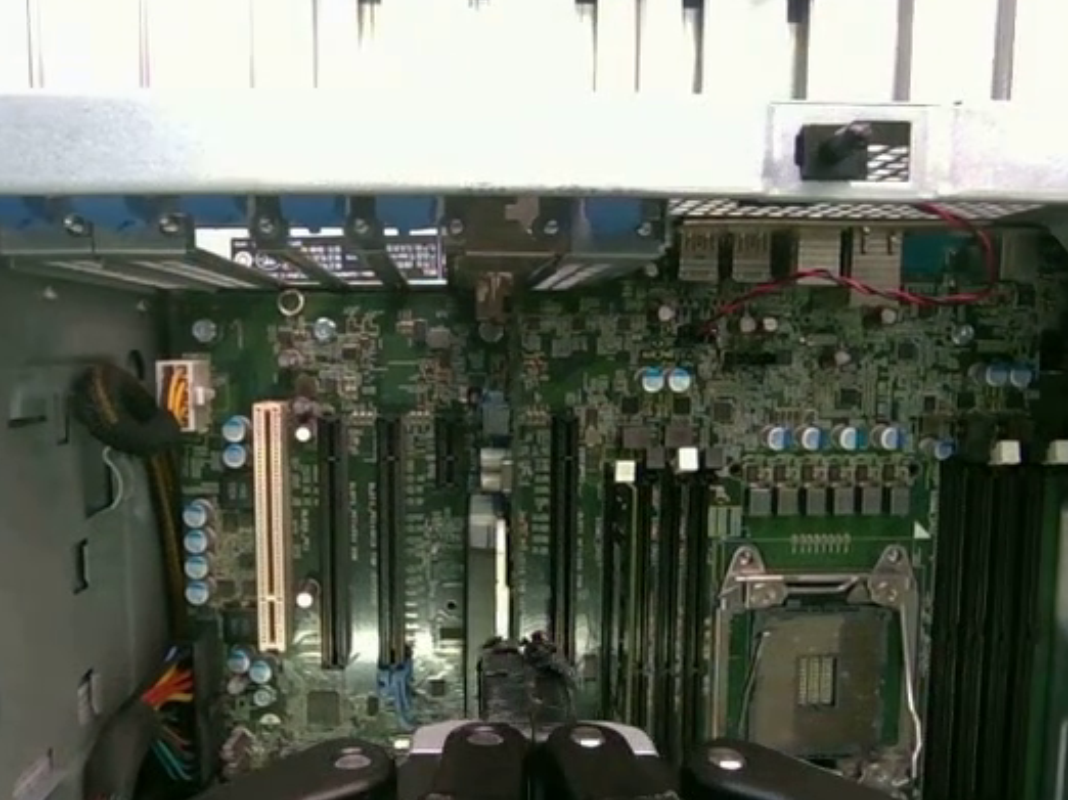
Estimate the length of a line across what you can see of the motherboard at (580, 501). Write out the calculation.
True size ≈ 27.4 cm
Edges: (183, 489), (937, 512)
Size in pixels = √((937 - 183)² + (512 - 489)²) = 754 px
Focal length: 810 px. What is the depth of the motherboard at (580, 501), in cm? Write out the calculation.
Distance = focal length · true size / size in pixels = 810 · 27.4 / 754 = 29.4 cm
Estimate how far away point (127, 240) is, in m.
0.17
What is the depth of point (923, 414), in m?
0.29
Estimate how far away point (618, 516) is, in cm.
27.7
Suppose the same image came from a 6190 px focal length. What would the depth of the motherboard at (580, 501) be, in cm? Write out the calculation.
Distance = focal length · true size / size in pixels = 6190 · 27.4 / 754 = 224.9 cm
